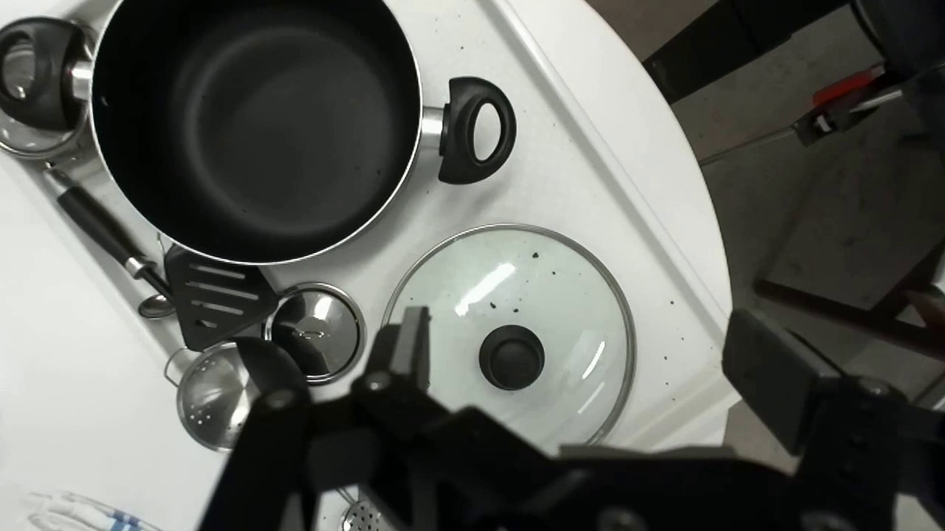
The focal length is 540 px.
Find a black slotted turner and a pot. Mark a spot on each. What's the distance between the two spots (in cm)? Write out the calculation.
Black slotted turner: at (224, 296), depth ≈ 49.8 cm
Pot: at (263, 124), depth ≈ 51.5 cm
Offset in the image plane ≈ 16.5 cm
Depth offset = 51.5 − 49.8 = 1.7 cm
Straight-line distance = √(offset in the image plane² + depth offset²) = √(16.5² + 1.7²) = 16.6 cm
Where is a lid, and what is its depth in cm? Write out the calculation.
Position in the image: (520, 293)
Edge pixels: (404, 277), (631, 377)
Size in the image = √((631 − 404)² + (377 − 277)²) = 248 px
True size ≈ 24.8 cm
Distance from the camera = focal length × true size ÷ size in the image = 540 × 24.8 ÷ 248 = 54.0 cm
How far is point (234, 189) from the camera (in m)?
0.516
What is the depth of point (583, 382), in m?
0.544
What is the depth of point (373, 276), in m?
0.532
